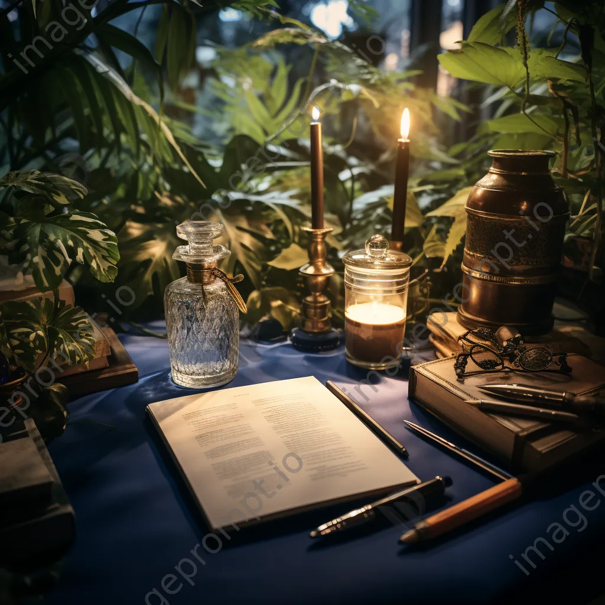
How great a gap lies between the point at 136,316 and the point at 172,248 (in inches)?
6.9

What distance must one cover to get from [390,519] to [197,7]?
1.08m

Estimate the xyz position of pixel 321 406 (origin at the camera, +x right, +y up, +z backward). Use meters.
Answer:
(0.03, -0.15, -0.78)

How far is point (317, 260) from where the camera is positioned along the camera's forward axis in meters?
1.00

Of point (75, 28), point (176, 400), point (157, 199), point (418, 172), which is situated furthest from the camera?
point (418, 172)

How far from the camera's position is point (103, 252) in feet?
2.46

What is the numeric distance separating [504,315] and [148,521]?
0.61 metres

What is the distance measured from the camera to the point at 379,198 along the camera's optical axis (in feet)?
4.42

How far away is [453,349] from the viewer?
915 millimetres

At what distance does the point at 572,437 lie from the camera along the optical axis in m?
0.64

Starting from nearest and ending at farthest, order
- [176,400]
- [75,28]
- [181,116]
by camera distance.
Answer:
[176,400] → [75,28] → [181,116]

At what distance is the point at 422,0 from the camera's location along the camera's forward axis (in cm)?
203

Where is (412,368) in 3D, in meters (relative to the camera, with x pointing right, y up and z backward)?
(0.16, -0.10, -0.81)

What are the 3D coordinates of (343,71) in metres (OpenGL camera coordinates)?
(0.10, 0.58, -1.38)

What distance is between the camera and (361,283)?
0.94 metres

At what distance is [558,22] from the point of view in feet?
3.04

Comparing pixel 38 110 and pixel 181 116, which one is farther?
pixel 181 116

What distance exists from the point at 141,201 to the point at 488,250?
0.73 metres

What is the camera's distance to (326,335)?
40.1 inches

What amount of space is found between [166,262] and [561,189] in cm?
70

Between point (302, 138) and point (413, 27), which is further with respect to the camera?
point (413, 27)

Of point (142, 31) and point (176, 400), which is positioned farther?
point (142, 31)

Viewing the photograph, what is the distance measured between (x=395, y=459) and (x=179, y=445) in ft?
0.86
